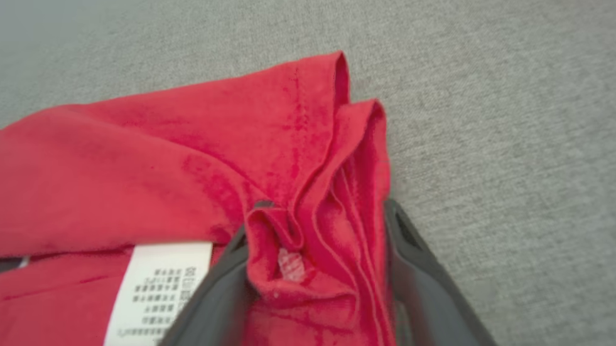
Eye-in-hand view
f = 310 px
[INFO] depth to the point at [168, 14] (m): 0.214
[INFO] camera-to-point at [136, 251] distance (m): 0.103
[INFO] 3D distance between the point at [365, 18] and the point at [75, 230] (m): 0.153
[INFO] deeper object, the point at [365, 18] vs the point at [79, 216]: point at [365, 18]
[INFO] lens-to-point at [75, 230] distance (m): 0.112
[INFO] the point at [44, 332] z-depth (m): 0.097
[INFO] the point at [518, 308] z-depth (m): 0.076
